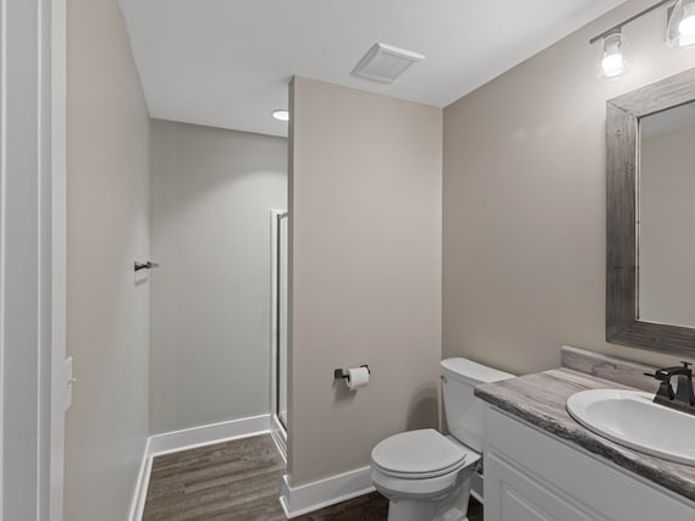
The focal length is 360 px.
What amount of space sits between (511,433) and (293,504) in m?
1.30

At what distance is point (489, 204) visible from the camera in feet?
6.57

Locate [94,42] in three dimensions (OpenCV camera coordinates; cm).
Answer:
(-73, -64, 108)

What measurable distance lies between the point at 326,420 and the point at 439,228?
1357 millimetres

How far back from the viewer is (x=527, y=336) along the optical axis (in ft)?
5.81

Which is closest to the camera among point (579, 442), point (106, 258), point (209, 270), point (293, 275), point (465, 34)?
point (579, 442)

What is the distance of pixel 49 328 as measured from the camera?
63 cm

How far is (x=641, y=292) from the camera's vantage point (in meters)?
1.33

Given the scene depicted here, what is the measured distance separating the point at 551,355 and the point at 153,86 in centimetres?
253

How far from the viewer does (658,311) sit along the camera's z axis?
1282 millimetres

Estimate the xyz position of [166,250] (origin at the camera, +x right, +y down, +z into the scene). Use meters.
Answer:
(-1.27, -0.07, 2.59)

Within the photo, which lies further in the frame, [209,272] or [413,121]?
[209,272]

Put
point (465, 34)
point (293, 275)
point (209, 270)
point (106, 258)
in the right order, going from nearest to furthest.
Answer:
point (106, 258), point (465, 34), point (293, 275), point (209, 270)

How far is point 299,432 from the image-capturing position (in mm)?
1964

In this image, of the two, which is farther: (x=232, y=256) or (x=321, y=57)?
(x=232, y=256)

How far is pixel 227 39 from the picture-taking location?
164 centimetres

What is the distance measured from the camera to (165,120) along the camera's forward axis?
2570mm

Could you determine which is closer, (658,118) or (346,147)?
(658,118)

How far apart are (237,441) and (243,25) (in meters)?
2.64

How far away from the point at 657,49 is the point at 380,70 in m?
1.15

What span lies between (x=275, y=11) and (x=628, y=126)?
1458 millimetres

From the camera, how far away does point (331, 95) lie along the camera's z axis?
2034mm

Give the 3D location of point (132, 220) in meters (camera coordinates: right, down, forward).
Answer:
(-1.04, -0.19, 1.79)
